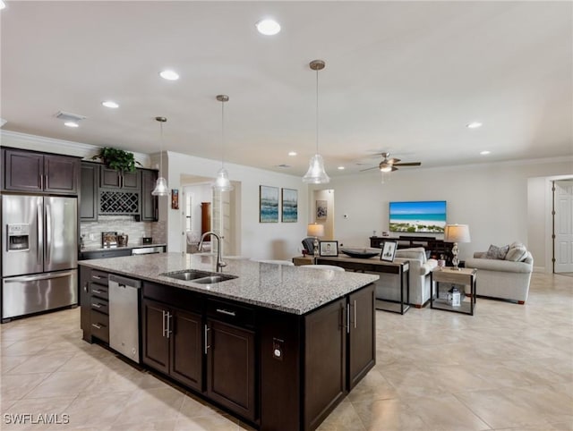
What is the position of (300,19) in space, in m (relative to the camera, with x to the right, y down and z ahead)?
(0.09, -1.21, 1.91)

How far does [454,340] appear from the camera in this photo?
3.46 metres

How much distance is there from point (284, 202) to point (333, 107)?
5312 millimetres

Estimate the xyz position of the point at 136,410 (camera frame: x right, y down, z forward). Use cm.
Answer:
(-108, 141, 223)

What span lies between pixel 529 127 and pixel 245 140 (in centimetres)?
403

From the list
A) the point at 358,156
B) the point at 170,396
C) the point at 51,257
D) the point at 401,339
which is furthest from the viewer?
the point at 358,156

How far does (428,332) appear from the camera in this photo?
3693 millimetres

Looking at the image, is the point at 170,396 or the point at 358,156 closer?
the point at 170,396

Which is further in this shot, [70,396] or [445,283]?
[445,283]

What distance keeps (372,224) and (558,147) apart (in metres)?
4.20

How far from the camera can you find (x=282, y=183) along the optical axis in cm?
864

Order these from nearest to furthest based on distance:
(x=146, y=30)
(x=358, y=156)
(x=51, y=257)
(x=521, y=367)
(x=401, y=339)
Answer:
(x=146, y=30), (x=521, y=367), (x=401, y=339), (x=51, y=257), (x=358, y=156)

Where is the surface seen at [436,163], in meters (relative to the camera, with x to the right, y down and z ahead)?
(3.41, -1.19, 7.05)

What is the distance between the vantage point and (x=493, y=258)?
17.0 feet

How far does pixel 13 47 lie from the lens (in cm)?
222

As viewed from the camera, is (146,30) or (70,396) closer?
(146,30)

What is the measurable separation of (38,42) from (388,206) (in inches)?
304

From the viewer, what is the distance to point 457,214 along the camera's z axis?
751 centimetres

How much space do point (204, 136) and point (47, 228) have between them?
8.30 ft

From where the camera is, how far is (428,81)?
110 inches

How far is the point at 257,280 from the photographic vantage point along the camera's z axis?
253 centimetres

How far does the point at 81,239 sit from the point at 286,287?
13.6 ft

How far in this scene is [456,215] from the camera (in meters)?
7.52
